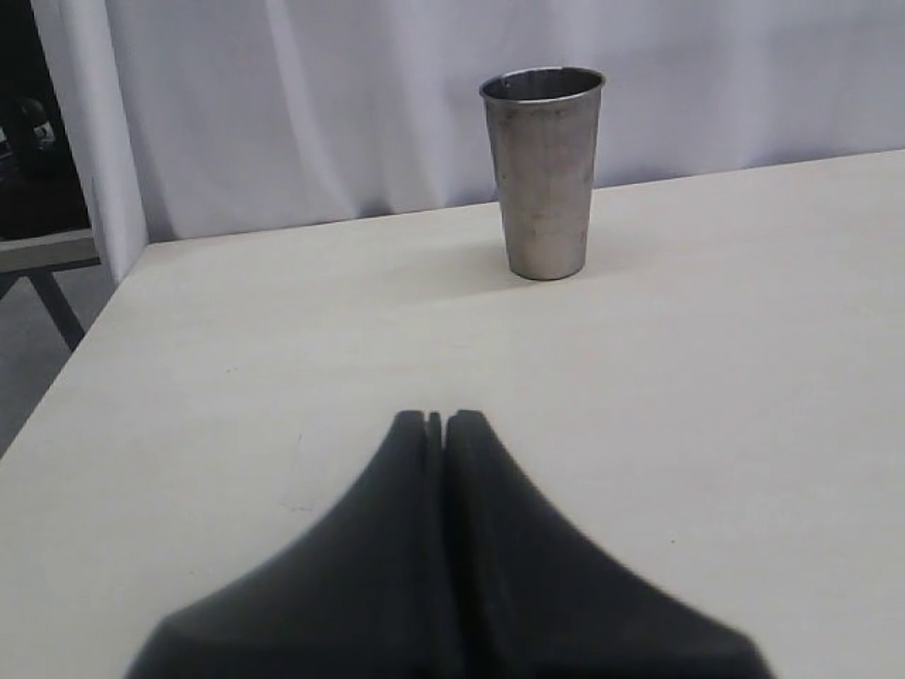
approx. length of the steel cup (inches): 6.2
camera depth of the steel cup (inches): 19.2
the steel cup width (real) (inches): 2.9
